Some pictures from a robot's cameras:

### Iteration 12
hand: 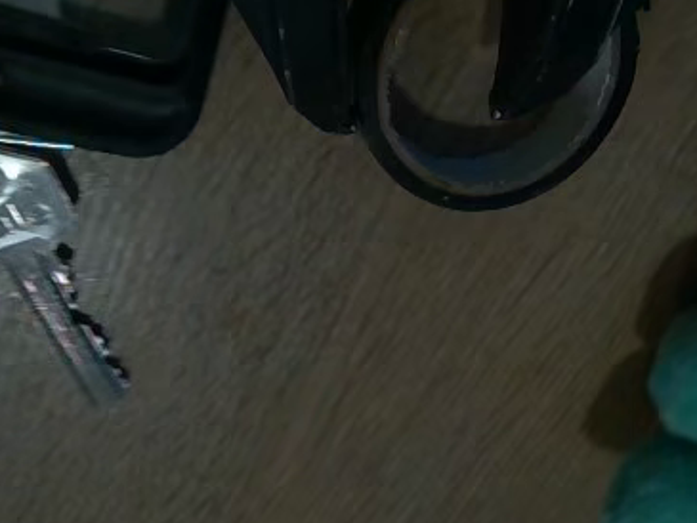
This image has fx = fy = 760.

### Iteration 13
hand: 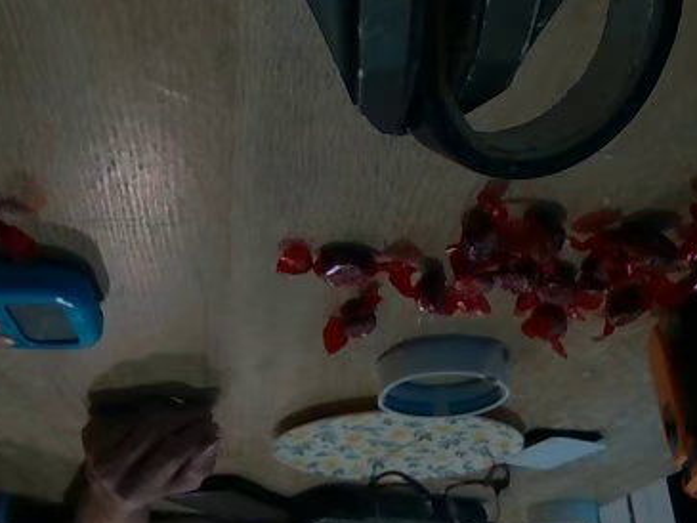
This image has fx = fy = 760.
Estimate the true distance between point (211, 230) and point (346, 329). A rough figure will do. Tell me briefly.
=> They're about 108 mm apart.
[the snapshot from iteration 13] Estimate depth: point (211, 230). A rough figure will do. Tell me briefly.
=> The depth is 331 mm.
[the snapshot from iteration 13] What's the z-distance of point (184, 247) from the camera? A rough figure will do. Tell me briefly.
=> About 347 mm.
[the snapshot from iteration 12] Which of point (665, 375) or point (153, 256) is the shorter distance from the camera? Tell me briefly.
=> Point (153, 256) is in front.
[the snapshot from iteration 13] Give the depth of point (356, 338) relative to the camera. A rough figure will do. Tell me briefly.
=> 434 mm from the camera.
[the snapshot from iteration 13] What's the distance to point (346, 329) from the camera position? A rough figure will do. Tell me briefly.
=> Approximately 408 mm.
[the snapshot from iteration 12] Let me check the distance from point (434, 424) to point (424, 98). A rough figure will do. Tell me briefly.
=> The distance is about 80 mm.
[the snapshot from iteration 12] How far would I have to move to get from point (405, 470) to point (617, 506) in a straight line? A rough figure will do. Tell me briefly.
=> Straight line: 48 mm.
